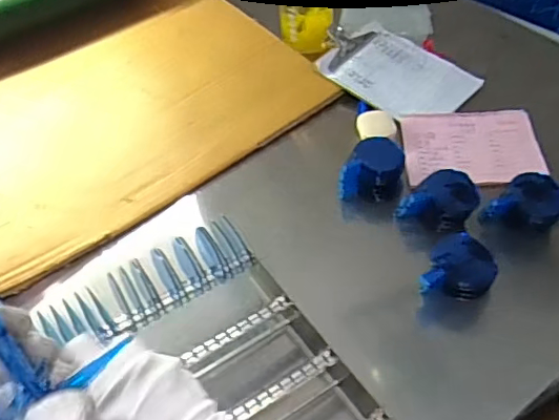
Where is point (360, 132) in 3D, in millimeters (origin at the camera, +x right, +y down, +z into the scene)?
(112, -106, 814)

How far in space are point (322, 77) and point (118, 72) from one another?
0.331 metres

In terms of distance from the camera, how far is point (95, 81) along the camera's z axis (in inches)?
37.39

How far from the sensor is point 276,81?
90.9 cm

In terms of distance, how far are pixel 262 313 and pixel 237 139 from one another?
32.9cm

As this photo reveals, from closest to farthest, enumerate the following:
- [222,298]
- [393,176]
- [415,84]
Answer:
[222,298]
[393,176]
[415,84]

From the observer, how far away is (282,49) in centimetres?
95.6

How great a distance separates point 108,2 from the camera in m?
1.017

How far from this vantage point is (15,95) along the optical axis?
94.3cm

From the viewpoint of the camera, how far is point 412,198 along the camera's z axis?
70.7cm

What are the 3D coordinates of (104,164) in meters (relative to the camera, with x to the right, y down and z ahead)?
(-0.248, -0.065, 0.838)

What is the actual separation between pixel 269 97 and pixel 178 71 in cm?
16.7

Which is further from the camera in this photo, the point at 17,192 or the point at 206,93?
the point at 206,93

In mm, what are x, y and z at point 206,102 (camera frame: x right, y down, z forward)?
(-111, -164, 898)

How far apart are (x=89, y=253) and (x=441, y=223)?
440 mm

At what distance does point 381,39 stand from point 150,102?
38.0 cm

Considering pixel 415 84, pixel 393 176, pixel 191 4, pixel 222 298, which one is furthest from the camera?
pixel 191 4

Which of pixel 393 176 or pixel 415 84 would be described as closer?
pixel 393 176

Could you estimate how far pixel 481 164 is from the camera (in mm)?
777

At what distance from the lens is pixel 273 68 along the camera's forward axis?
36.55 inches

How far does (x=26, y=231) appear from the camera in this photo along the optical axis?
754 mm

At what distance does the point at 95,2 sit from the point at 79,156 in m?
0.321

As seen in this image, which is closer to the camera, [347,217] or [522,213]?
[522,213]
